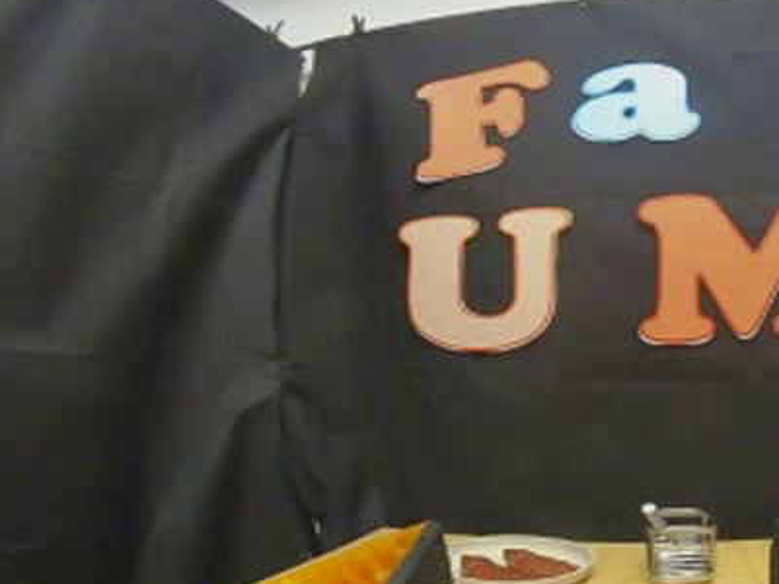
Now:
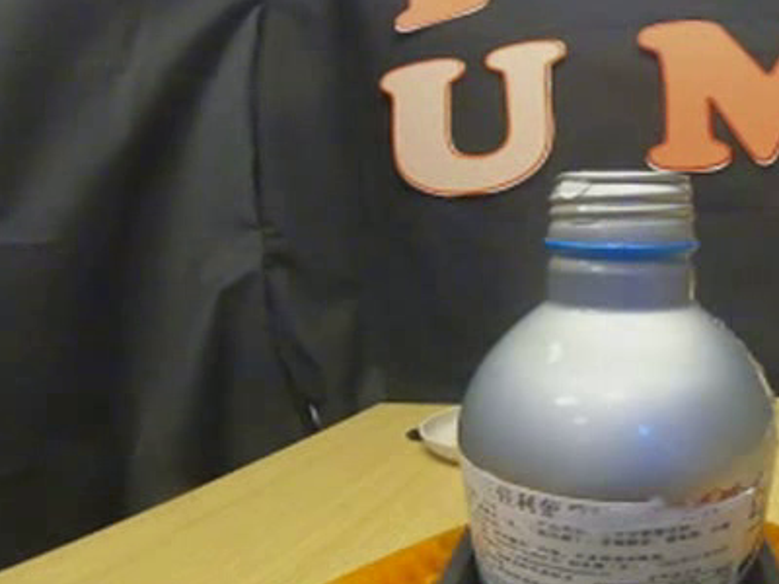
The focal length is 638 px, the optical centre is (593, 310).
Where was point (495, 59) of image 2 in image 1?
[507, 222]
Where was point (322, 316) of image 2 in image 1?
[331, 445]
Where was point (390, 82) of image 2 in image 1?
[408, 234]
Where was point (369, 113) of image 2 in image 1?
[385, 257]
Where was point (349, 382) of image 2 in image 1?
[352, 503]
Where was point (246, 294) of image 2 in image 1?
[262, 419]
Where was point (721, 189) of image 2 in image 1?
[704, 361]
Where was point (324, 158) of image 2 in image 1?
[342, 298]
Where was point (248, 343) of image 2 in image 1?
[258, 461]
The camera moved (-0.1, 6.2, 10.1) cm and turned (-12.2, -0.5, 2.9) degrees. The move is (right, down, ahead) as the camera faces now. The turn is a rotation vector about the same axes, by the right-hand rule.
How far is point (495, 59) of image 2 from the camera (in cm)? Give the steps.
Match in image 1: (507, 222)
Lens distortion: too large to triangulate
Depth by eye ≈ 95.1 cm
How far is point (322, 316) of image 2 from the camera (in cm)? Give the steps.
Match in image 1: (331, 445)
Lens distortion: too large to triangulate
Depth by eye ≈ 105.3 cm
